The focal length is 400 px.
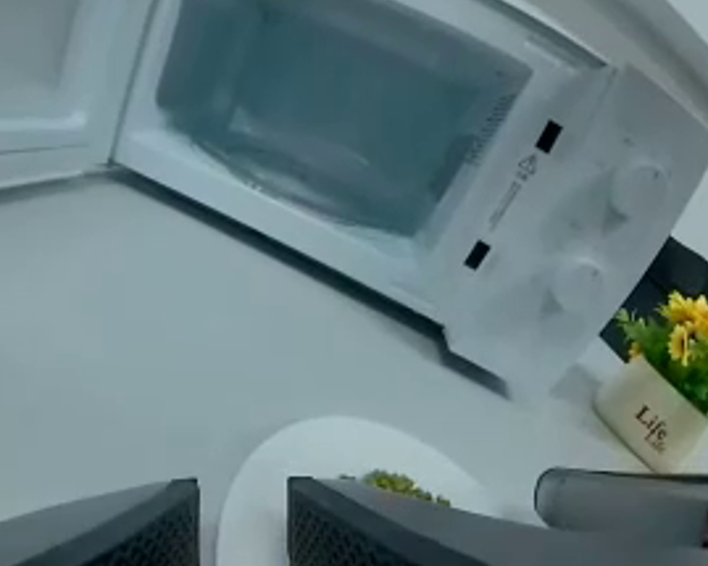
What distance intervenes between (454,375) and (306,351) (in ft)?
0.457

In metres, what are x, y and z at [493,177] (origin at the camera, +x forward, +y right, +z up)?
(0.302, 0.107, 0.079)

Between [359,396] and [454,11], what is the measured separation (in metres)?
0.272

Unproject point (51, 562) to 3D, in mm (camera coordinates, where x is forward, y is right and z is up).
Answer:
(50, -52, -53)

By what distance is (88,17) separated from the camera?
8.22 inches

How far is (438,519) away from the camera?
0.089 metres

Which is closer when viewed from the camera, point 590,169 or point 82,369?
point 82,369

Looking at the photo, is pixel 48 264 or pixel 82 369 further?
pixel 48 264

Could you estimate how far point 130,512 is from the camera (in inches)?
3.08

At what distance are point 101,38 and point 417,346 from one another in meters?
0.353

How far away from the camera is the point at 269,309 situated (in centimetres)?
27.3

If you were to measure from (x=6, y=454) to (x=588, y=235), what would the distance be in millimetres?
353

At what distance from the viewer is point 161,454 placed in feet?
0.467

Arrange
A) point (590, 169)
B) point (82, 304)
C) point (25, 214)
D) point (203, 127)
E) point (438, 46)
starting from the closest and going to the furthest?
point (82, 304)
point (25, 214)
point (590, 169)
point (438, 46)
point (203, 127)

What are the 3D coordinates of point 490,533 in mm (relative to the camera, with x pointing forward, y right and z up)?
(81, 33, -55)

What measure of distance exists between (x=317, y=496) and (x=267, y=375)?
0.123m

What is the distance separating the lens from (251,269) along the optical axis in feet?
1.008

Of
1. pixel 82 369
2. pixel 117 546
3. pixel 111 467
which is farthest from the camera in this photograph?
pixel 82 369

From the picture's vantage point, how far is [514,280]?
0.296m

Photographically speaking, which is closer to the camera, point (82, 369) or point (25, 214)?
point (82, 369)

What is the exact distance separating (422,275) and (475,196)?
0.075 metres

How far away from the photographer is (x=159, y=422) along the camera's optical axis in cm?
15.4

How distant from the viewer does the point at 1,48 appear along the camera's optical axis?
160 millimetres
